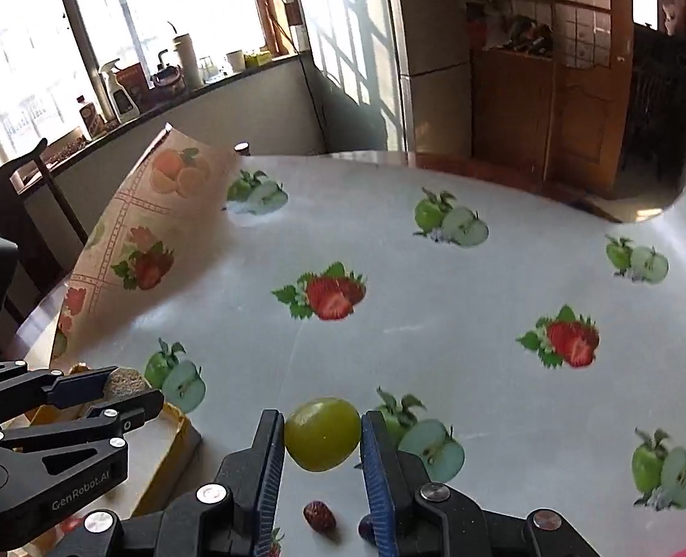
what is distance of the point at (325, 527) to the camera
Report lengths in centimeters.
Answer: 24.9cm
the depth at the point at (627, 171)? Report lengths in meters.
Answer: 2.106m
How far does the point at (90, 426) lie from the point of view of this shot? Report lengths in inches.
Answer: 4.9in
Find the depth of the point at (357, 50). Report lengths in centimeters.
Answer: 139.5cm
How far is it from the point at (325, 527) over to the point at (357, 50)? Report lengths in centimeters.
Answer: 163.4cm
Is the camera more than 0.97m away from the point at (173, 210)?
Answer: no
